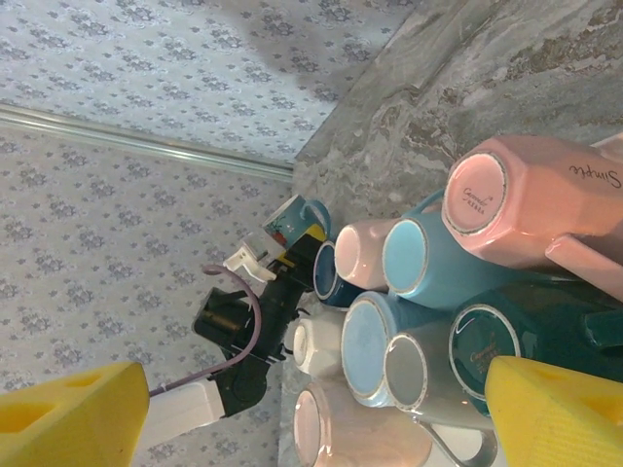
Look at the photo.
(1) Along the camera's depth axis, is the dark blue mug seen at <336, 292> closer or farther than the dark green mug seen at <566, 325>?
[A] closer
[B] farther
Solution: [B]
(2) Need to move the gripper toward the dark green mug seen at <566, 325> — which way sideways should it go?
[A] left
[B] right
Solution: [B]
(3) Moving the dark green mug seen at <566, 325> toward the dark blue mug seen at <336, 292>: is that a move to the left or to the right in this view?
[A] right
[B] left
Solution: [B]
